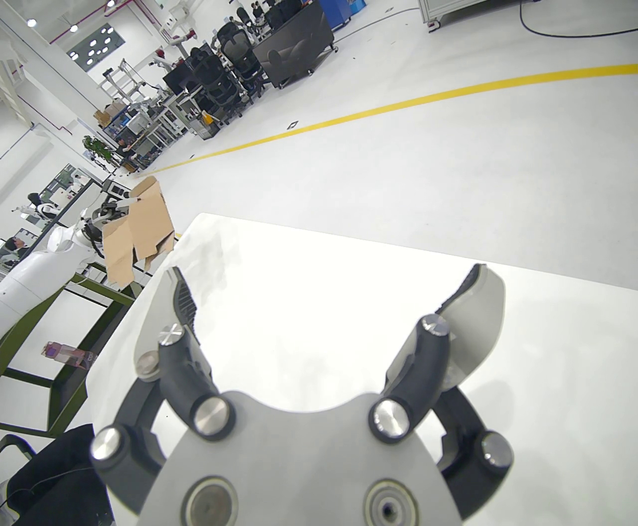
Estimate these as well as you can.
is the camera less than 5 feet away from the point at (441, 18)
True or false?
false

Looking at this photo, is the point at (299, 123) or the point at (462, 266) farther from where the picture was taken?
the point at (299, 123)

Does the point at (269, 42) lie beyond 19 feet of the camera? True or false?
false

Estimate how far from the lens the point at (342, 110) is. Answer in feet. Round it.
approximately 7 feet

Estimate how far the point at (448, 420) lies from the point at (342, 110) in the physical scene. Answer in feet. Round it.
approximately 8 feet

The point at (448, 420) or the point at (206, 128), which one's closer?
the point at (448, 420)

